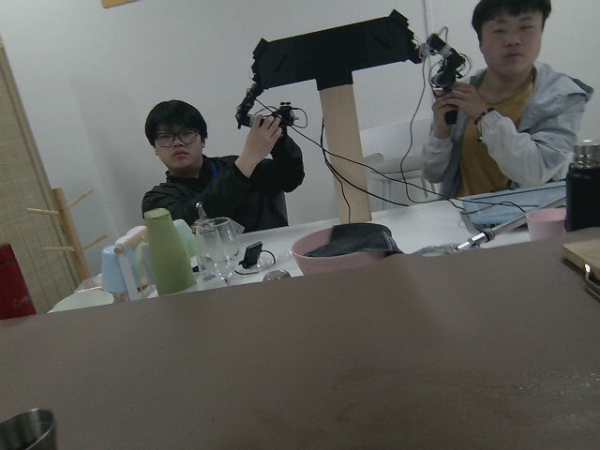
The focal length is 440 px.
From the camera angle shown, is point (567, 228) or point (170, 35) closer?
point (567, 228)

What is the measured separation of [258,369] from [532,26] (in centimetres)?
123.3

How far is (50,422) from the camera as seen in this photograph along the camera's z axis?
28.7 cm

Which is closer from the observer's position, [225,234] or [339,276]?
[339,276]

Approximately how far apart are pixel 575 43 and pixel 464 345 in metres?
2.54

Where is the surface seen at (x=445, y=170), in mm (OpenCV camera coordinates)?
(512, -203, 1539)

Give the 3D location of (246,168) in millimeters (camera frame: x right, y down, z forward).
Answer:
(-165, -180, 1323)

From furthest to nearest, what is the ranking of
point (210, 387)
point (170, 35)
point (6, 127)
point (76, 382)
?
point (170, 35)
point (6, 127)
point (76, 382)
point (210, 387)

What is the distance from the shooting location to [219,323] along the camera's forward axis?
0.60 metres

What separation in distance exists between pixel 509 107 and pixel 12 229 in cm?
184.4

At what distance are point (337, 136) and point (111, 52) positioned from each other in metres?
1.85

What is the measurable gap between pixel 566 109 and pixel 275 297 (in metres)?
1.11

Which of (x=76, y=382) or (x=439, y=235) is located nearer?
(x=76, y=382)

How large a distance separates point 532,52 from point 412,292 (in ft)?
3.39

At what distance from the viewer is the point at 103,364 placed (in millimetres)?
557

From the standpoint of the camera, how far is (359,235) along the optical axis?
90.3 centimetres

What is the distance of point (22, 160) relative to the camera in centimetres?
176.4

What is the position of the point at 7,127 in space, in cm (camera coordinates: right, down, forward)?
(-115.5, -39.2, 170.7)

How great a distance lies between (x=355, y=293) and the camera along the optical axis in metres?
0.61

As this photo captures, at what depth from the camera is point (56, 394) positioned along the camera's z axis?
20.09 inches

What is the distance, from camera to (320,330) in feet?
1.74

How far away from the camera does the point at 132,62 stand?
8.067 ft

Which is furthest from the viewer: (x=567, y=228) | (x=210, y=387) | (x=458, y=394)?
(x=567, y=228)
